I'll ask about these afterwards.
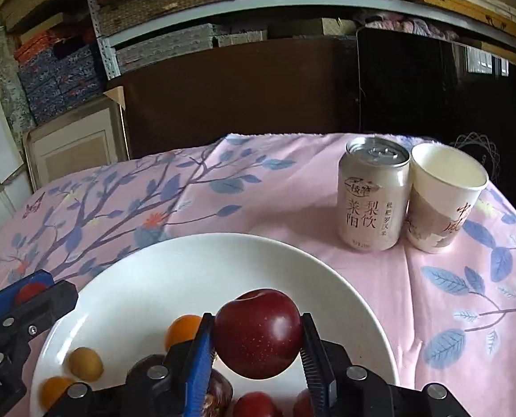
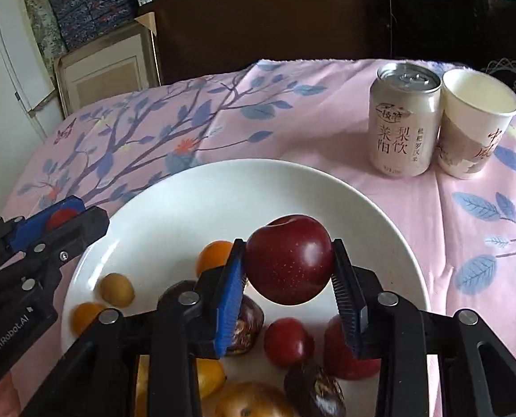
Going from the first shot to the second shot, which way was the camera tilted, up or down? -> down
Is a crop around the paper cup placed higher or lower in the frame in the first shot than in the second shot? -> lower
